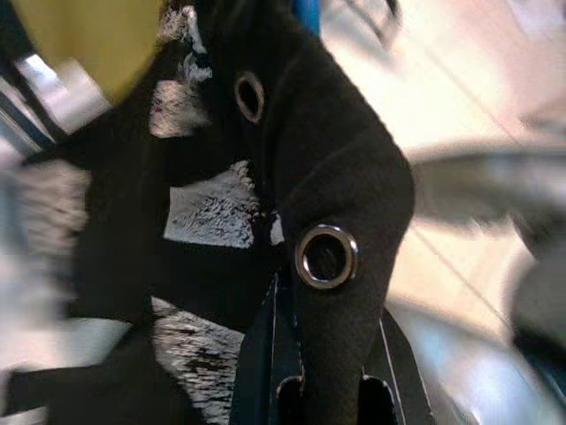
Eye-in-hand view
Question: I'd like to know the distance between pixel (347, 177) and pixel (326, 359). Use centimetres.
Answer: 3.5

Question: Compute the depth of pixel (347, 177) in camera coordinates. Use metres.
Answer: 0.070

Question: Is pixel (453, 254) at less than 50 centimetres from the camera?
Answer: nope

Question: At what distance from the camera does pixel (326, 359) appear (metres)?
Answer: 0.066

